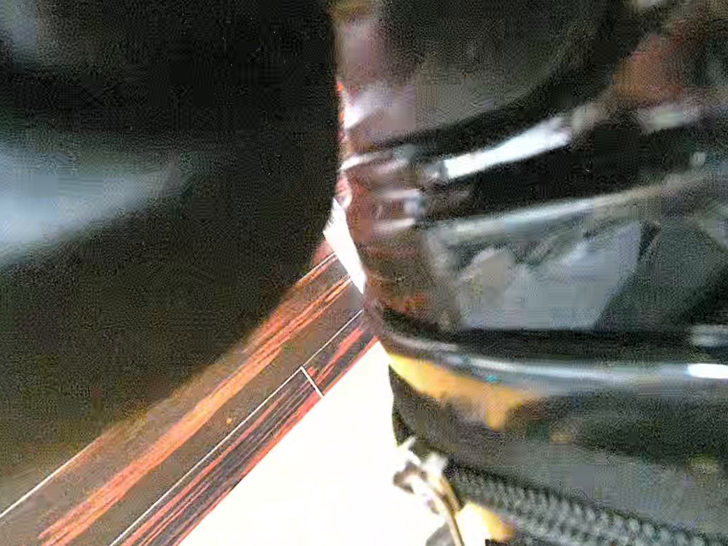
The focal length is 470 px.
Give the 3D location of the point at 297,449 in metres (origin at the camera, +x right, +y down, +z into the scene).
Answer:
(-0.081, 0.213, 0.616)

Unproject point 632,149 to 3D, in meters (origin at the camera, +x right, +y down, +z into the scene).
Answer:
(0.036, -0.016, 0.060)

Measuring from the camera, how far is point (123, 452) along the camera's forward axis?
673mm

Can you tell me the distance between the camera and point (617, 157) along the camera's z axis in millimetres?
60

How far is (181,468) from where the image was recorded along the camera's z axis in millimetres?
696

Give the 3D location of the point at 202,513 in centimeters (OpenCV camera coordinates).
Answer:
(-22.1, 31.8, 69.0)

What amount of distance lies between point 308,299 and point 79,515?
399 millimetres

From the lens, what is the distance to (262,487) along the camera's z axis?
587 mm

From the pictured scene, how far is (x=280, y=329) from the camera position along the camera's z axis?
2.574ft

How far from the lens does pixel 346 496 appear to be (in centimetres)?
46.4

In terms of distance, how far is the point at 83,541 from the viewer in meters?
0.639

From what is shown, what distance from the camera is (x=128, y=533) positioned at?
0.657 m

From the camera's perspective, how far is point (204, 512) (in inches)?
27.21

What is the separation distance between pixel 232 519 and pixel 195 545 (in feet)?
0.174
